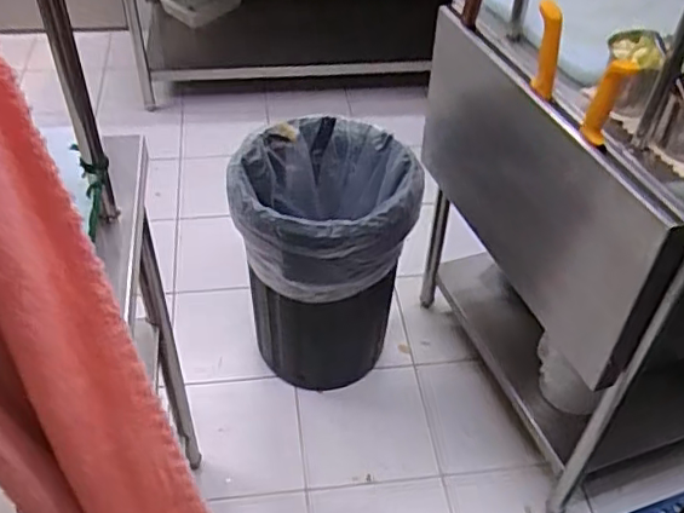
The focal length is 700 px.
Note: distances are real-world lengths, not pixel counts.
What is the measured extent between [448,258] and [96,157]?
116.1 cm

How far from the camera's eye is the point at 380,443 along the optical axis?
1.611 meters

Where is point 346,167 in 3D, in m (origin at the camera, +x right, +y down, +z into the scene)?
(0.011, -0.200, 1.564)

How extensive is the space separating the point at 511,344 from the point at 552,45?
2.503 ft

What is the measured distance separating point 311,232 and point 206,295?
27.71 inches

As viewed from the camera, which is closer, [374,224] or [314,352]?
[374,224]

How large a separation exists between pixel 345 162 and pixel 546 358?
0.606 meters

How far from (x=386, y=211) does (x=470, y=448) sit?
64.1cm

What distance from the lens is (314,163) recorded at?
1.601m

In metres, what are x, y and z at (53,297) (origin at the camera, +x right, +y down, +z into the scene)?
(-0.156, 0.022, 0.379)

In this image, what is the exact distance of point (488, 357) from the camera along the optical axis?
5.308 ft

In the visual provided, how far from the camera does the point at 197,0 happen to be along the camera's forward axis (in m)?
2.179

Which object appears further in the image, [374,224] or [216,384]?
[216,384]

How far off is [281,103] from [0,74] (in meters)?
2.350

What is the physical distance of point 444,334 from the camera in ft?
6.060

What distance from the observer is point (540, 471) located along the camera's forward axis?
154.7 cm

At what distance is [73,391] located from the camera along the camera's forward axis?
413mm

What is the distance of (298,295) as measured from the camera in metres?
1.420

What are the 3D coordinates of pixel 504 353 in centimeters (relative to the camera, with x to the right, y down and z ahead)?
(37.0, 22.2, 158.9)

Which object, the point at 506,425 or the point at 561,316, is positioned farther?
the point at 506,425

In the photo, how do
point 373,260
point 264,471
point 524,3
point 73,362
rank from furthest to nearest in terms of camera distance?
point 264,471 > point 373,260 > point 524,3 > point 73,362

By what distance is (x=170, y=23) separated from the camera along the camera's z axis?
2.529m

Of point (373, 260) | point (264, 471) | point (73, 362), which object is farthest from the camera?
point (264, 471)
